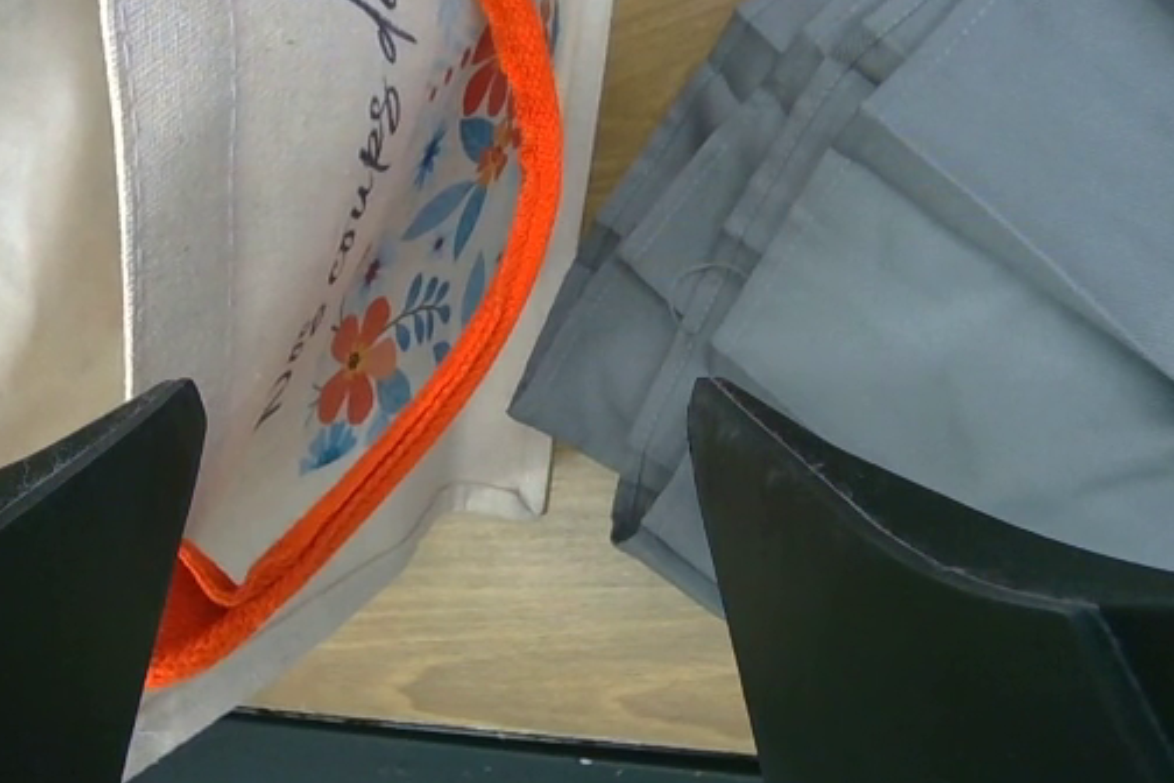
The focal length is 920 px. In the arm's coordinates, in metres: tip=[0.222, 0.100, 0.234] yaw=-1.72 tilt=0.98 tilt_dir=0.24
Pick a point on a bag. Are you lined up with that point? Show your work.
Bag: at (292, 189)
Where the gripper would land if lowered vertically: (723, 339)
Gap right in the picture: about -0.042 m
Gap up in the picture: about 0.038 m
Picture right, in the arm's axes = (cos(yaw), sin(yaw)) = (cos(-1.72), sin(-1.72)) = (-0.149, -0.989)
Picture up, in the arm's axes = (-sin(yaw), cos(yaw)) = (0.989, -0.149)
Move = gap right * picture right + gap up * picture up = -0.042 * (-0.149, -0.989) + 0.038 * (0.989, -0.149) = (0.044, 0.036) m
Goal = tip + move = (0.222, 0.100) + (0.044, 0.036) = (0.266, 0.136) m
Distance to move = sqrt(0.044^2 + 0.036^2) = 0.057 m
Lined up (within 0.02 m)? 0.057 >= 0.02, so no
